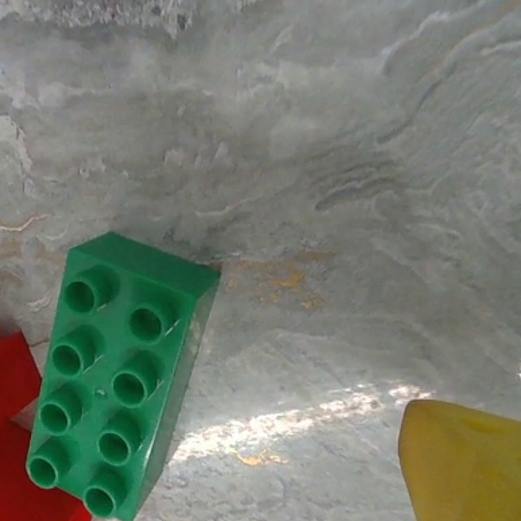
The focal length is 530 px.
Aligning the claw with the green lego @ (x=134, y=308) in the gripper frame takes 1.2 centimetres left and 0.9 centimetres up.
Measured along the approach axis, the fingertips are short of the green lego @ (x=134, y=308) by 2.6 centimetres.
